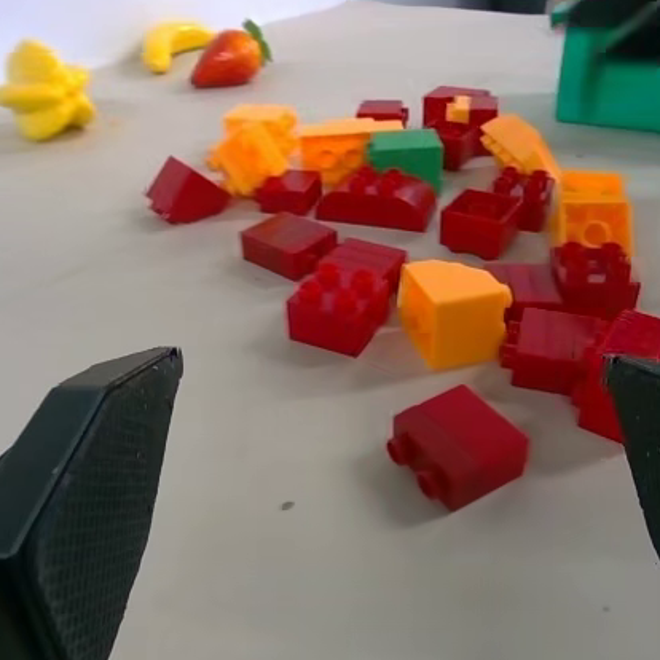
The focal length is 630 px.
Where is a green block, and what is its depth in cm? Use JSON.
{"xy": [412, 150], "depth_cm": 34.1}
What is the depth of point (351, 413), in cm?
20.7
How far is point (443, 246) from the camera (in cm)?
30.7
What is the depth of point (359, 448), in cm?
19.3
